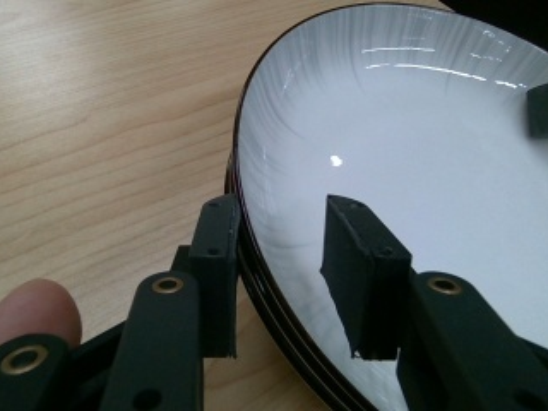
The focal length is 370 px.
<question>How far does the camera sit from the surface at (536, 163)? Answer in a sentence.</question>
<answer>From the viewpoint of this photo, the surface at (536, 163) is 184 mm away.</answer>
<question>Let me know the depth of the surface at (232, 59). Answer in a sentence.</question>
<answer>Along the camera's viewing axis, the surface at (232, 59) is 225 mm out.</answer>
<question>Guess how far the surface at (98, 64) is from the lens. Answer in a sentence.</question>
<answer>The camera is separated from the surface at (98, 64) by 195 mm.</answer>
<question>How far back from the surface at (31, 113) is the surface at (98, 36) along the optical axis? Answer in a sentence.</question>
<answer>The surface at (98, 36) is farther from the camera than the surface at (31, 113) by 42 mm.</answer>
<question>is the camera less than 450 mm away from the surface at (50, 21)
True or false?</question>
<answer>True</answer>
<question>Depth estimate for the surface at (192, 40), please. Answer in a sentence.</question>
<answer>From the viewpoint of this photo, the surface at (192, 40) is 227 mm away.</answer>
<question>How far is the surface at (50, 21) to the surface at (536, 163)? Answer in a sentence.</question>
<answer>Between the surface at (50, 21) and the surface at (536, 163), the distance is 269 mm.</answer>
